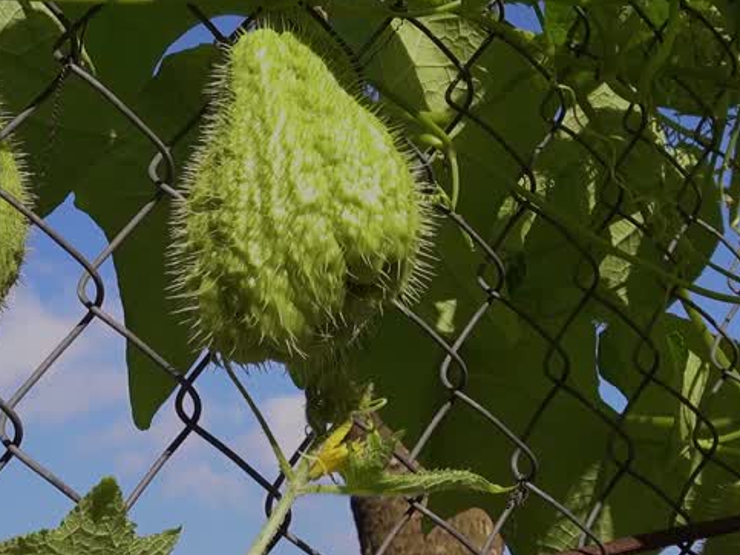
The distance from the camera to the spiky green fruit at (294, 209) is 69.1 centimetres.
From the viewpoint of this photo, the spot at (278, 193) is 69.5 centimetres away.
In this image, the depth of the spot at (517, 374) is roughly 108.4 centimetres.
Seen from the camera, the spot at (265, 97) lies at a depth of 72.0 centimetres.
The distance between the lens and the spot at (559, 236) is 108.0 centimetres.
The distance separating the spot at (265, 97) and the spiky green fruit at (294, 209) is roughly 5.4 centimetres.
Measured in 3D, the distance from the spot at (278, 193) to the spot at (559, 236) is 43.6 centimetres.
